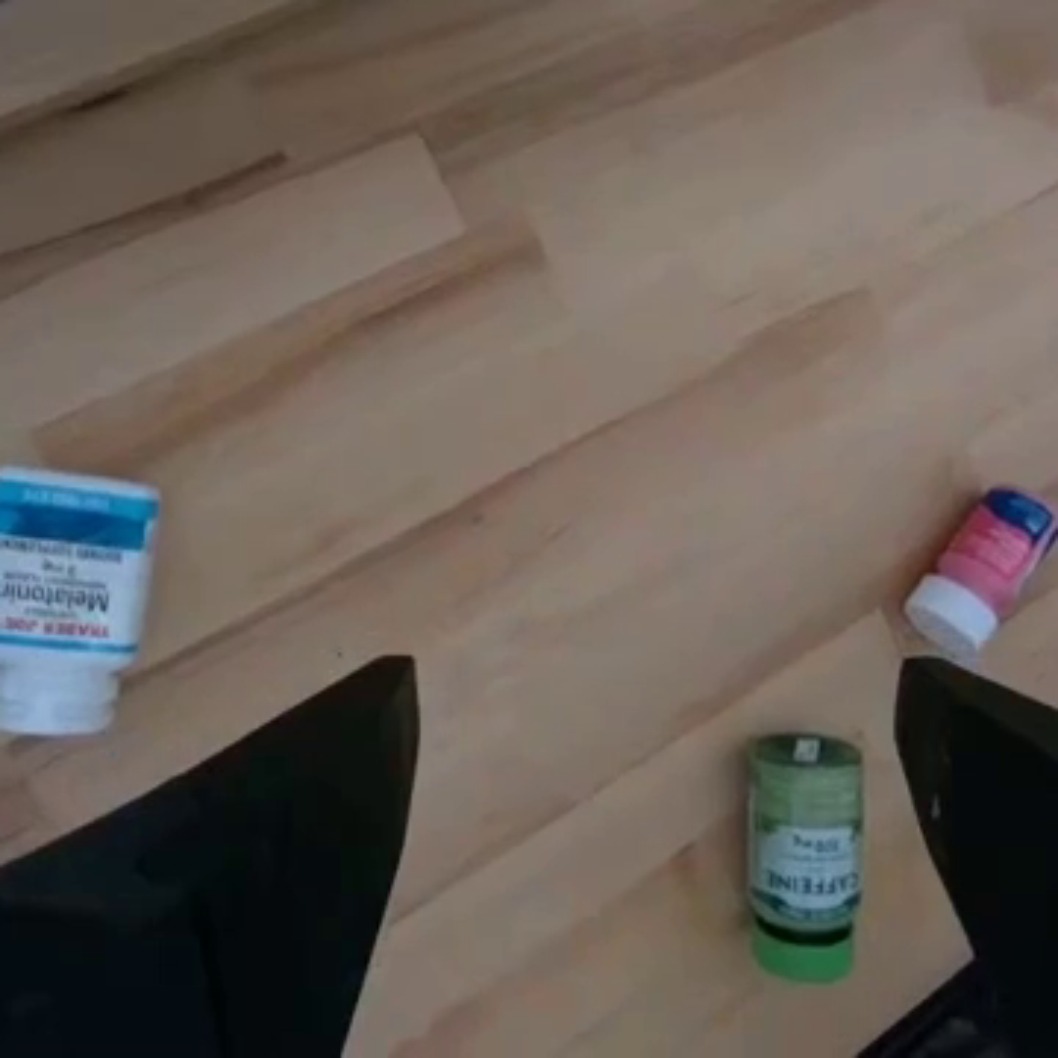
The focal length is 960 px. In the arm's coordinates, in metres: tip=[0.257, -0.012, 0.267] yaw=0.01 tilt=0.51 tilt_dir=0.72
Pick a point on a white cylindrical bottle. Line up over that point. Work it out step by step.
White cylindrical bottle: pixel (69, 524)
Where the gripper would land: (328, 572)
Offset right in the image ~ -0.086 m
Offset up in the image ~ 0.019 m
Image right, in the arm's axes = (cos(yaw), sin(yaw)) = (cos(0.01), sin(0.01)) = (1.000, 0.010)
Image up, in the arm's axes = (-sin(yaw), cos(yaw)) = (-0.010, 1.000)
Move = offset right * image right + offset up * image up = -0.086 * (1.000, 0.010) + 0.019 * (-0.010, 1.000) = (-0.086, 0.018) m
Goal = tip + move = (0.257, -0.012) + (-0.086, 0.018) = (0.171, 0.006) m
Length of the move = sqrt((-0.086)**2 + 0.018**2) = 0.088 m
Lined up already (within 0.02 m)? 0.088 >= 0.02, so no
